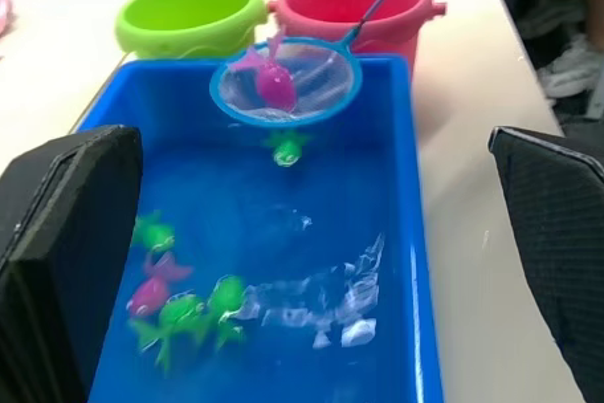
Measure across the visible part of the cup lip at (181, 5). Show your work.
Real size ≈ 11.6 cm
Edges: (122, 5), (264, 5)
Apparent size = 264 − 122 = 142 px
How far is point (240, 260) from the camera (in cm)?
30.2
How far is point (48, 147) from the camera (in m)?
0.075
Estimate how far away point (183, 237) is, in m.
0.318
